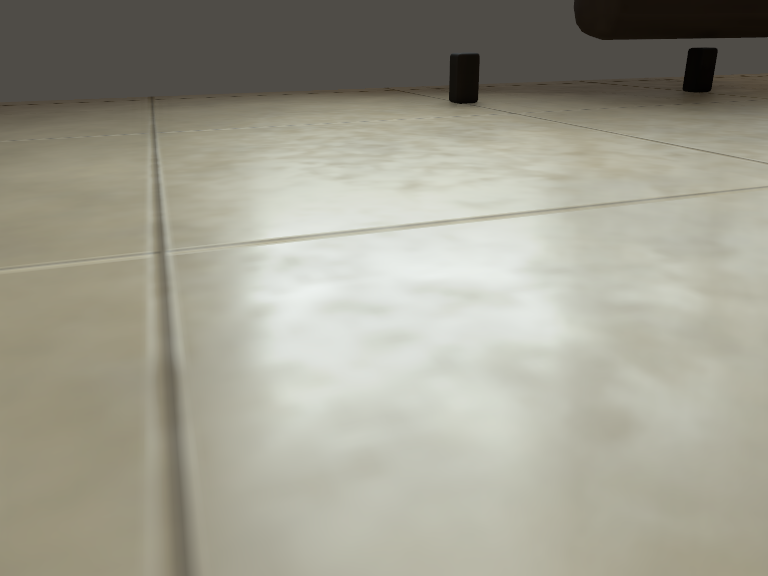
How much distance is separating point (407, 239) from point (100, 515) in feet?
0.952

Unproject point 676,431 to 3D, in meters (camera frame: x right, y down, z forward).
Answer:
(0.103, 0.051, 0.224)

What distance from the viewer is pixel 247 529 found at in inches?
7.15

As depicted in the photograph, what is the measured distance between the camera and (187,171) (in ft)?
2.229

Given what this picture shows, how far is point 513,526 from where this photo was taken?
18.2cm

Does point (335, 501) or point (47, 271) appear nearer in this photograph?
point (335, 501)

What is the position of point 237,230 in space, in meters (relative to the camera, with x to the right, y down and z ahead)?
(-0.108, -0.042, 0.467)

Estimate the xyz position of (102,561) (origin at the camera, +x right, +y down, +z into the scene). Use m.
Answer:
(-0.076, 0.074, 0.171)

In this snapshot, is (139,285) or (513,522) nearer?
(513,522)

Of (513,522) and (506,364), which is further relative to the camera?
(506,364)

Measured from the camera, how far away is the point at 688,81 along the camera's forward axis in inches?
59.93

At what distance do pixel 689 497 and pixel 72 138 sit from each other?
0.953 m

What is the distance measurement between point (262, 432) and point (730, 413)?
17.1 centimetres

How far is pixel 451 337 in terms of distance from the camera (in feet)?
0.972

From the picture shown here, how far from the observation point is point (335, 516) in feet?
0.611

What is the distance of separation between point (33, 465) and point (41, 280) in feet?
0.639

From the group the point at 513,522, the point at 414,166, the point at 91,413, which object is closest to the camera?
the point at 513,522

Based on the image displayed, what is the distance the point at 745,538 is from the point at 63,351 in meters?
0.272

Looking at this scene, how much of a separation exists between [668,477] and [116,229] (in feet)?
1.346

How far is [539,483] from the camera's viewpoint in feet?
0.652

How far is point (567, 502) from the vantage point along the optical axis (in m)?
0.191

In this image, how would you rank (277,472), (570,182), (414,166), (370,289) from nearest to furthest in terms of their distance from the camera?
(277,472)
(370,289)
(570,182)
(414,166)

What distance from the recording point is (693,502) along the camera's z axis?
0.190 m
